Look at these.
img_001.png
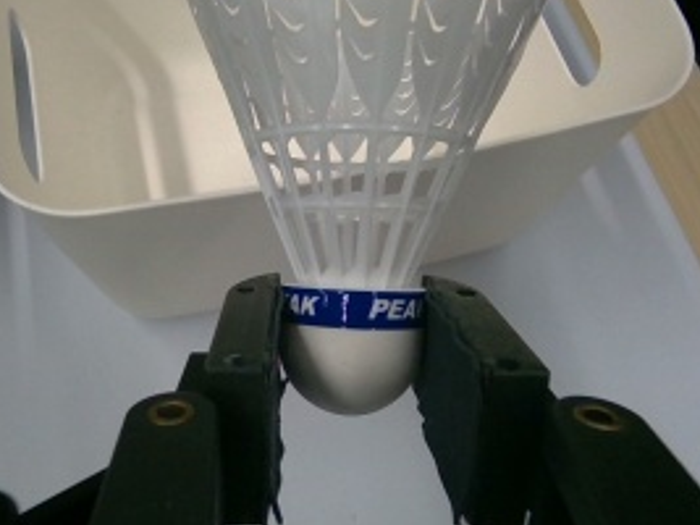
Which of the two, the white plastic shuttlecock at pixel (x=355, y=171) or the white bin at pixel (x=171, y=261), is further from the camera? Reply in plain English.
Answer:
Probably the white bin.
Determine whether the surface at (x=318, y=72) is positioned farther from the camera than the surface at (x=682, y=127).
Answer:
nope
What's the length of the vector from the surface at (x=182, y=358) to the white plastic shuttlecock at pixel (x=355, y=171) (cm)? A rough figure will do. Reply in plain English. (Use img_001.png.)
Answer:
About 24 centimetres apart.
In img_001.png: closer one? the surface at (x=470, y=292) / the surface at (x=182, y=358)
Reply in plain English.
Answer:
Pretty sure it's the surface at (x=470, y=292).
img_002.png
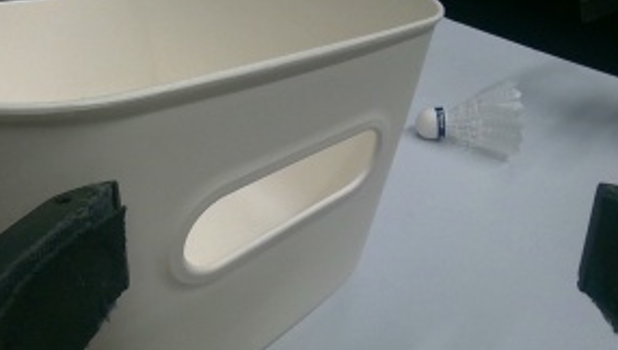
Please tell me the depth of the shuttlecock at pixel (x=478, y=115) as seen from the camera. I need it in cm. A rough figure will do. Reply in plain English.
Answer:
The camera is 38 centimetres from the shuttlecock at pixel (x=478, y=115).
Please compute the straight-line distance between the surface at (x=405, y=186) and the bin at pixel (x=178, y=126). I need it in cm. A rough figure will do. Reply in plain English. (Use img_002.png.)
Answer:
Straight line: 25 centimetres.
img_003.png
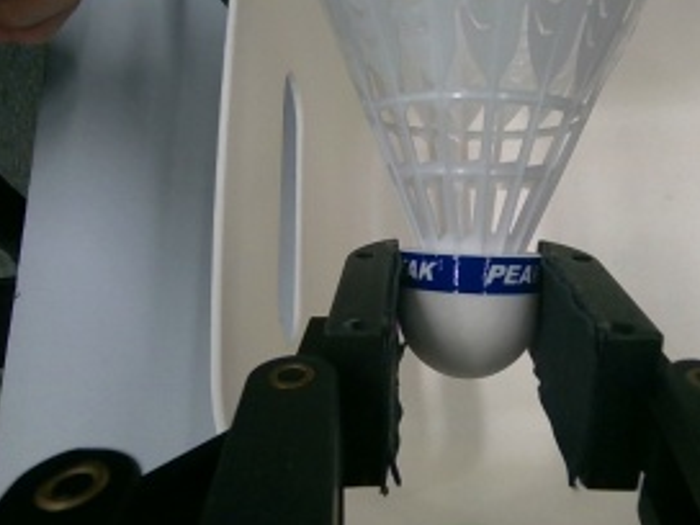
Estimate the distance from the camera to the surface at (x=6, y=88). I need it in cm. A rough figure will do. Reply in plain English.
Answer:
It's roughly 111 centimetres from the lens.
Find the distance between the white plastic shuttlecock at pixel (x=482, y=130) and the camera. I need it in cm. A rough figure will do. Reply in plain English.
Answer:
8 centimetres.
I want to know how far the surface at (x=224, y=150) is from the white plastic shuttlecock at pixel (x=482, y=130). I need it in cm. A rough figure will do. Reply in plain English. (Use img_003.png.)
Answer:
Somewhere around 6 centimetres.
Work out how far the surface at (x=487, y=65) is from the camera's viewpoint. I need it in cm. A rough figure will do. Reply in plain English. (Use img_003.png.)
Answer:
8 centimetres, roughly.
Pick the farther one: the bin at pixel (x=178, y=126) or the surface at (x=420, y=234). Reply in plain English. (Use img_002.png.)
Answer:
The surface at (x=420, y=234), I'd say.
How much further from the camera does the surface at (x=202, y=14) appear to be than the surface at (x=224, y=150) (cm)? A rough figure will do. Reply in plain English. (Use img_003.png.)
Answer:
19 centimetres.
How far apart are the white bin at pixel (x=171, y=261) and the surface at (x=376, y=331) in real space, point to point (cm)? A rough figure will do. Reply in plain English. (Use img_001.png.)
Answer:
I'd say 15 centimetres.
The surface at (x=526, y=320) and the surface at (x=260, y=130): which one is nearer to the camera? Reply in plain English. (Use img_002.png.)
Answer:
The surface at (x=260, y=130), I think.
